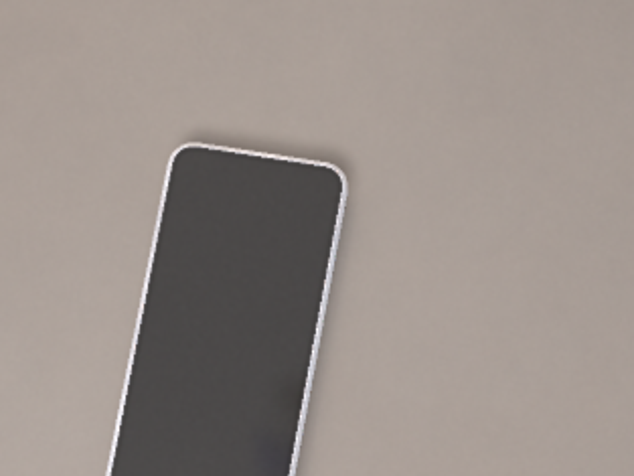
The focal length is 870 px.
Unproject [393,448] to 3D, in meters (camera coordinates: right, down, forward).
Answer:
(0.029, 0.078, 0.325)

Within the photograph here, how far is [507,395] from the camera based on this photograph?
1.079ft

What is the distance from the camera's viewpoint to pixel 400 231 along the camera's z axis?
340 mm

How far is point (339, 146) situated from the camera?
1.136 feet

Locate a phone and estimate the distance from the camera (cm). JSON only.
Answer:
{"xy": [225, 341], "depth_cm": 32.5}

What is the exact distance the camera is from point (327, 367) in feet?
1.09

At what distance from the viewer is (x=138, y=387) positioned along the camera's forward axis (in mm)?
322

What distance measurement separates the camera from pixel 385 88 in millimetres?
350

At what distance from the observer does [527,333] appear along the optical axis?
333mm

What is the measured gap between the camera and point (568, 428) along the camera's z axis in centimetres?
32.7
